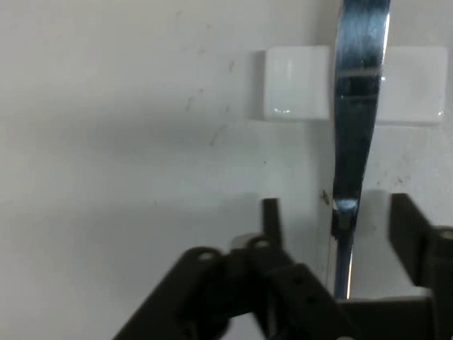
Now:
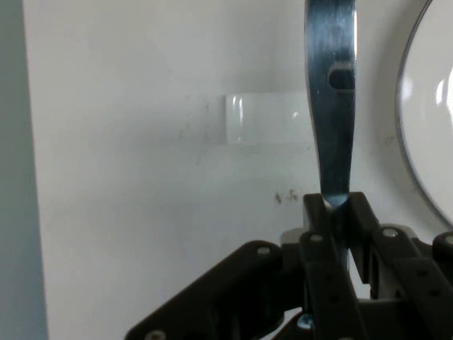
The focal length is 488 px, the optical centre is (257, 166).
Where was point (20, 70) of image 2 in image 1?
out of view
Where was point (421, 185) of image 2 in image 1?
out of view
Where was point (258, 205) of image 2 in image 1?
[296, 205]
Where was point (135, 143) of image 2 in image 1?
[124, 111]
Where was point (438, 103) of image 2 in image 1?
out of view
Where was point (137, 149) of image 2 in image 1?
[127, 119]
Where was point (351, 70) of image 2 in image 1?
moved
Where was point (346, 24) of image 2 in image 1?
moved
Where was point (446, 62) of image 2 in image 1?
out of view
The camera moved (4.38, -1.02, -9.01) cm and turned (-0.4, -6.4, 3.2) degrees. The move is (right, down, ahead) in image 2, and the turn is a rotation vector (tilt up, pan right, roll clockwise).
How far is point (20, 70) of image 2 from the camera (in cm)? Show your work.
Same point in image 1: out of view, so can't triangulate
Depth by eye ≈ 35.8 cm
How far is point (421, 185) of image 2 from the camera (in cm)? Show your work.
Same point in image 1: out of view, so can't triangulate
Depth by eye ≈ 27.8 cm
